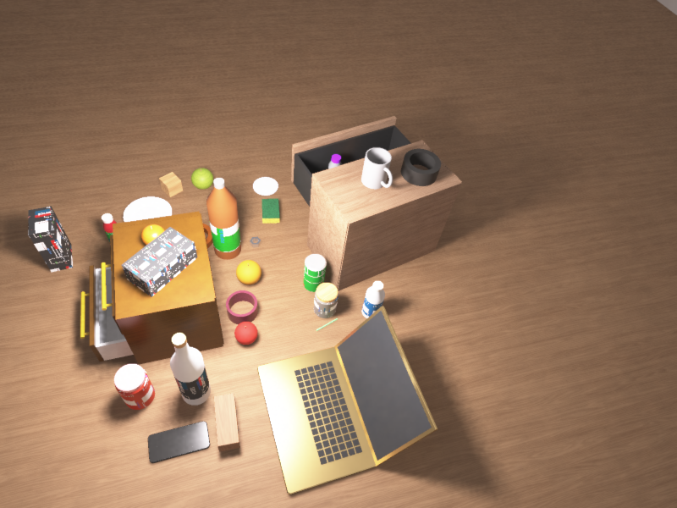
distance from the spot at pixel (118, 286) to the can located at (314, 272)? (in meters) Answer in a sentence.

They're about 0.54 m apart.

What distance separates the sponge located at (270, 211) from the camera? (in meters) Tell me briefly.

Maybe 1.72 m.

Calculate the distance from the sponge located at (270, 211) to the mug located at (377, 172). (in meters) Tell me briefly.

Just about 0.51 m.

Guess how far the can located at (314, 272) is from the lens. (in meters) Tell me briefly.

About 1.48 m.

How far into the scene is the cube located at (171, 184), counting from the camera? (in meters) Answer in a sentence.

That's 1.72 m.

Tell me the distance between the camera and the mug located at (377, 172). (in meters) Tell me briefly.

Looks like 1.36 m.

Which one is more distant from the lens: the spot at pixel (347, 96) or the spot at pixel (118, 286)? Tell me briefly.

Probably the spot at pixel (347, 96).

